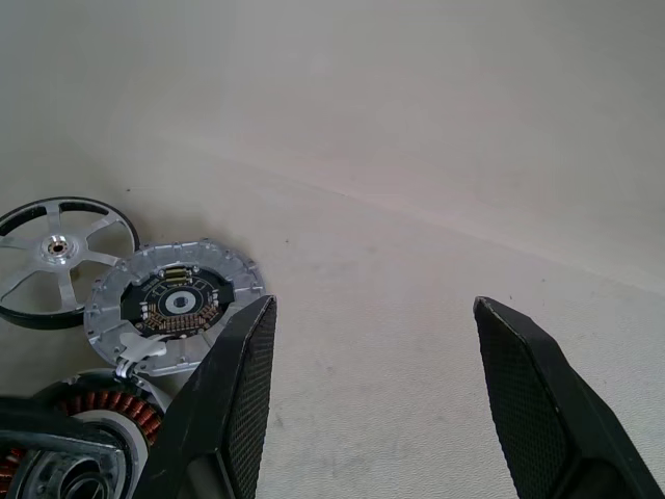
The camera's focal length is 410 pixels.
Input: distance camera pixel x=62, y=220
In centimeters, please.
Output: 25.4 cm.
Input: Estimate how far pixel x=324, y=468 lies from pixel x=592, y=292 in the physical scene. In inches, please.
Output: 6.8 in.
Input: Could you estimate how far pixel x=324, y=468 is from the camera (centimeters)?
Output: 18.6 cm.
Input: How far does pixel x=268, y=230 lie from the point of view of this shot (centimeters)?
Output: 26.8 cm.
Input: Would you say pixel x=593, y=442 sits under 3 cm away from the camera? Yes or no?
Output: No.
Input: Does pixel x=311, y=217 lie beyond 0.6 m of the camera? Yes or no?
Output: No.
